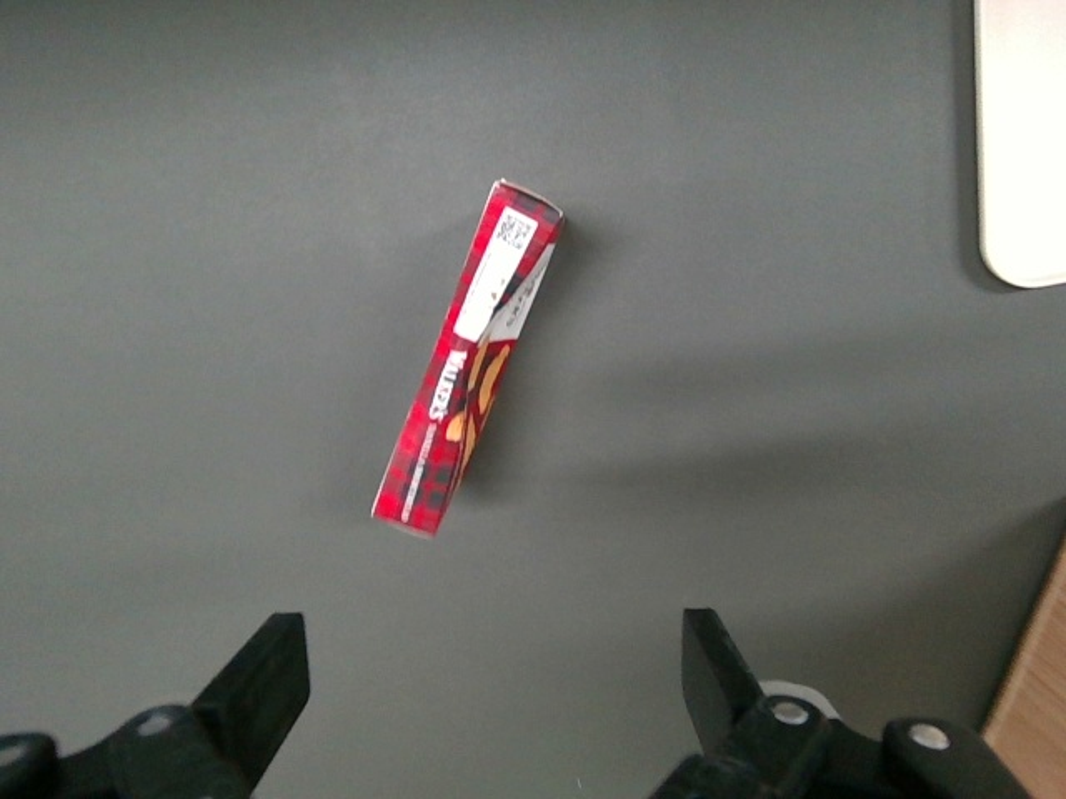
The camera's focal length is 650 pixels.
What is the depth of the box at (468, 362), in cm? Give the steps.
Real size ≈ 21.0 cm
Edge pixels: (406, 528), (532, 193)
Apparent size = sqrt((532 - 406)^2 + (528 - 193)^2) = 358 px
Distance from the camera = focal length * real size / apparent size = 650 * 21.0 / 358 = 38.1 cm
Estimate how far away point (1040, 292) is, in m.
0.434
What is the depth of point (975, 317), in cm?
44.0
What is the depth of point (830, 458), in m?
0.471
